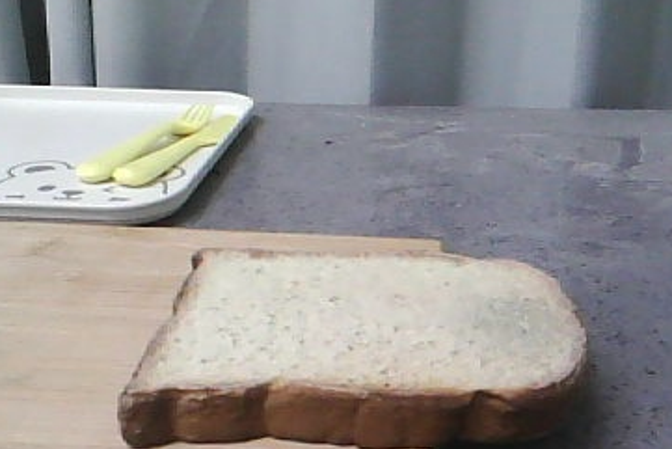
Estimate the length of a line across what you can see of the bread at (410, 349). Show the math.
Actual size ≈ 13.6 cm
Edge pixels: (148, 348), (585, 351)
Apparent size = √((585 - 148)² + (351 - 348)²) = 437 px
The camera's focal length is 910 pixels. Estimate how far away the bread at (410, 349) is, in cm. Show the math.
Depth = focal length × actual size / apparent size = 910 × 13.6 / 437 = 28.3 cm
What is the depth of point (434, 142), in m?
0.63
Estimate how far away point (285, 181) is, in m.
0.55
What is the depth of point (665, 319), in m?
0.38
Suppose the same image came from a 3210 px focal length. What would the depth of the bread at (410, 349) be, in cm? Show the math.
Depth = focal length × actual size / apparent size = 3210 × 13.6 / 437 = 99.9 cm
